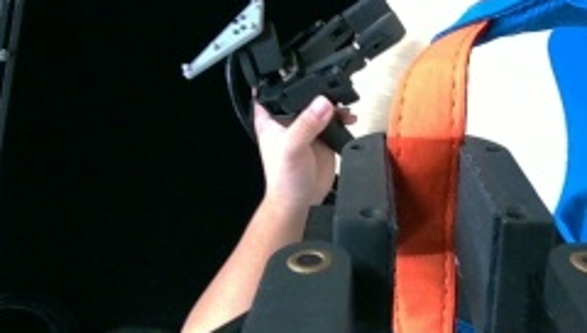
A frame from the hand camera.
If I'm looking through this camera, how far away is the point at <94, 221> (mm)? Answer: It's 1242 millimeters away.
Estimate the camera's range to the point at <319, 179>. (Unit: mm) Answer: 487 millimeters, roughly.
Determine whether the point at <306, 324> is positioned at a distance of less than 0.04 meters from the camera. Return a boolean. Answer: false
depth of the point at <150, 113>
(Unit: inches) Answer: The depth is 47.0 inches.
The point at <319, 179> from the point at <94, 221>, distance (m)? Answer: About 0.886 meters apart.
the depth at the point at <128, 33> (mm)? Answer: Somewhere near 1130 millimeters.
